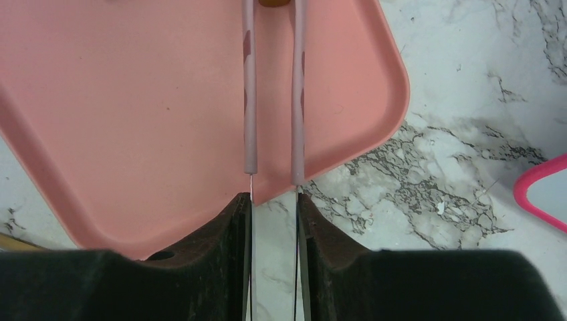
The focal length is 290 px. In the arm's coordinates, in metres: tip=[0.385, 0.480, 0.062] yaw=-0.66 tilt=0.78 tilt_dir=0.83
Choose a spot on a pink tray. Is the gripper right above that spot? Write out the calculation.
Pink tray: at (123, 93)
Going straight down, the gripper lands at: (273, 187)
Gap right in the image ~ -0.087 m
Gap up in the image ~ 0.059 m
Image right, in the arm's axes = (cos(yaw), sin(yaw)) = (cos(-0.66), sin(-0.66)) = (0.790, -0.613)
Image up, in the arm's axes = (-sin(yaw), cos(yaw)) = (0.613, 0.790)
Move = gap right * image right + gap up * image up = -0.087 * (0.790, -0.613) + 0.059 * (0.613, 0.790) = (-0.033, 0.100) m
New position = tip + move = (0.385, 0.480) + (-0.033, 0.100) = (0.352, 0.580) m
Length of the move = sqrt((-0.033)**2 + 0.100**2) = 0.105 m
Lined up (within 0.02 m)? 0.105 >= 0.02, so no
